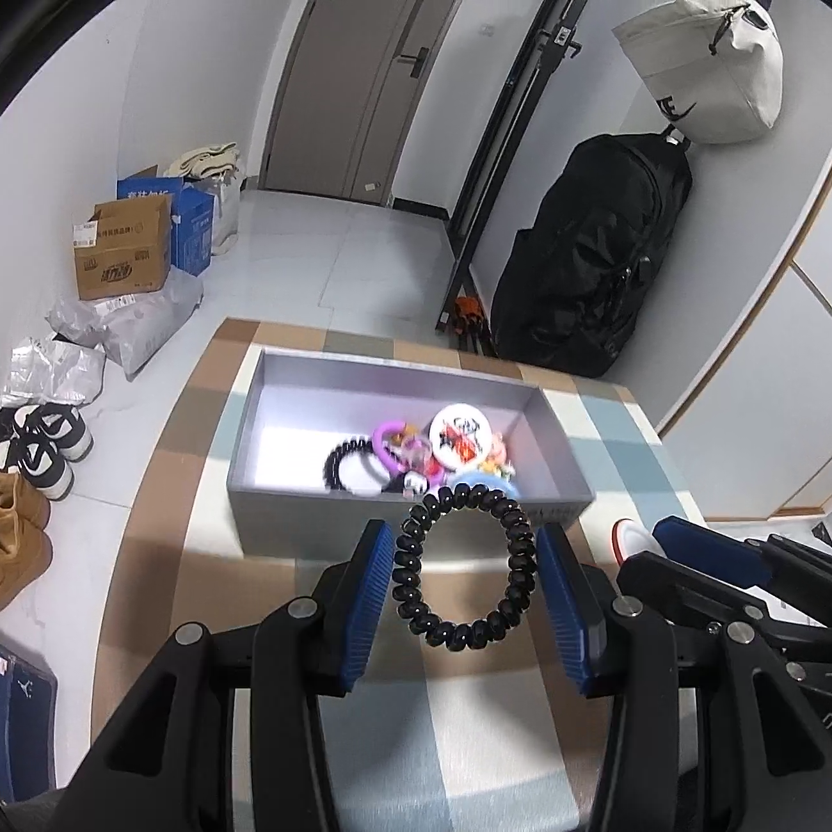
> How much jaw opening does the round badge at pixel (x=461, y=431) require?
4.2 cm
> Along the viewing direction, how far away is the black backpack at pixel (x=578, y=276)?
49.7 cm
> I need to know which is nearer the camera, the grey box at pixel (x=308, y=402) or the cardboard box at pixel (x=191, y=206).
the grey box
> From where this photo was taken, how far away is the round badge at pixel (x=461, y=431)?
25.8 cm
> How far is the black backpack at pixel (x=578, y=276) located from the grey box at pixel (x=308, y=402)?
42.0 cm
